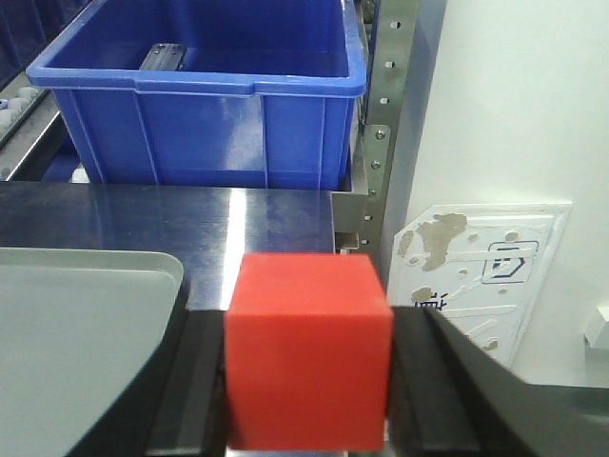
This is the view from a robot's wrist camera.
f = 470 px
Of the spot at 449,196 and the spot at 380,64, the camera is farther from the spot at 449,196.
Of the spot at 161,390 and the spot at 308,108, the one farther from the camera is the spot at 308,108.
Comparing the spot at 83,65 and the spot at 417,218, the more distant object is the spot at 417,218.
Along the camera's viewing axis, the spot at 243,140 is 53 centimetres out.
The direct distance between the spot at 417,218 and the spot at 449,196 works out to 7 centimetres.
